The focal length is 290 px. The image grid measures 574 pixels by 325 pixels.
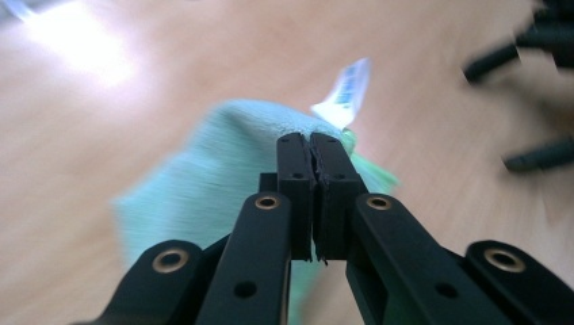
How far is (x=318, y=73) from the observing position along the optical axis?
0.887ft

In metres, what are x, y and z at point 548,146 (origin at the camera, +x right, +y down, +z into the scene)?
(0.175, -0.011, 0.195)

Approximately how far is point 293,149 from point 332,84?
0.172 metres

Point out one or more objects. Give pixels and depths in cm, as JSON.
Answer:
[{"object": "green cloth", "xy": [217, 163], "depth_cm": 21.6}, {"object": "white label", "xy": [347, 92], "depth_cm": 26.0}]

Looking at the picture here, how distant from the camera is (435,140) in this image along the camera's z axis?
23.6cm

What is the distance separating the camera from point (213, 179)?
8.26 inches

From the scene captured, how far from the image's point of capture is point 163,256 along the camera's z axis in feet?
0.202

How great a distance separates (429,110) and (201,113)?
19.5 centimetres

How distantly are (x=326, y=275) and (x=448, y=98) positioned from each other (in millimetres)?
192

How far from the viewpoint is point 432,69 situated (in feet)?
0.913

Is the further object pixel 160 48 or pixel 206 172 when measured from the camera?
pixel 160 48

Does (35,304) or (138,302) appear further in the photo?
(35,304)

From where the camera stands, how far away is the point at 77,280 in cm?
17.6

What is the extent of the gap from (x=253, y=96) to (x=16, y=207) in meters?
0.187

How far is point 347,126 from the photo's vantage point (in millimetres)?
240

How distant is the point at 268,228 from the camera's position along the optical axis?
0.224ft

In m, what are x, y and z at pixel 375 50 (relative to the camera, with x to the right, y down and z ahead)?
(0.087, -0.111, 0.289)
